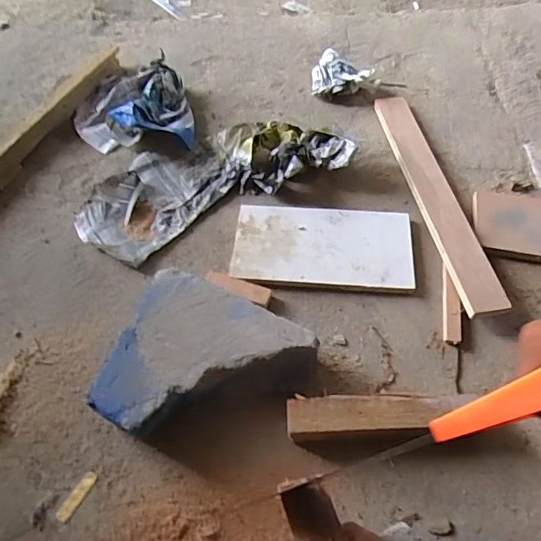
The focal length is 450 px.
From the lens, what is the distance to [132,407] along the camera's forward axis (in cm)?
52.3

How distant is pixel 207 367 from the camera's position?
545 mm

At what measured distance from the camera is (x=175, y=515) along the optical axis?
52.9 centimetres

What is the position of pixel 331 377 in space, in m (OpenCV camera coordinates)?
(0.082, 0.143, 0.607)

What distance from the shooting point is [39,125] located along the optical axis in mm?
810

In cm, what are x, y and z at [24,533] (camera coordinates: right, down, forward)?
(-27.9, 29.8, 52.7)

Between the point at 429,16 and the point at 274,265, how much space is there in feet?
2.485

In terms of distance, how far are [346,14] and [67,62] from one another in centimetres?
62.3

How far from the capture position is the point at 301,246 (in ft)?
2.275

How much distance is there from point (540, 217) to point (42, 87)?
945 mm

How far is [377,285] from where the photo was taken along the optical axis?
2.163 feet

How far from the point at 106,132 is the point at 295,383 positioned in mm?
563

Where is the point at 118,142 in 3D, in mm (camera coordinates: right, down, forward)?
(-271, -228, 817)

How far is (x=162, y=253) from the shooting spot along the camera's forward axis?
708mm

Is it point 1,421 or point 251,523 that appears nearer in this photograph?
point 251,523

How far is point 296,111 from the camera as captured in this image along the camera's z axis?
2.855ft

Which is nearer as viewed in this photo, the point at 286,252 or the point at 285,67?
the point at 286,252

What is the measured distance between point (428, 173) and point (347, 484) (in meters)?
0.493

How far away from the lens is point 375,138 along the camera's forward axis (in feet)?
2.691

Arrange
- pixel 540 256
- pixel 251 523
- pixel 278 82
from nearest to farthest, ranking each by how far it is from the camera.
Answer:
1. pixel 251 523
2. pixel 540 256
3. pixel 278 82

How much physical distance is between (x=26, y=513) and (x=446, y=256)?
0.634 meters

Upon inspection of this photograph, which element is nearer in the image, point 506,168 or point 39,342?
point 39,342

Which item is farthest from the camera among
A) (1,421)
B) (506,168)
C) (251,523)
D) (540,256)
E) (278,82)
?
(278,82)
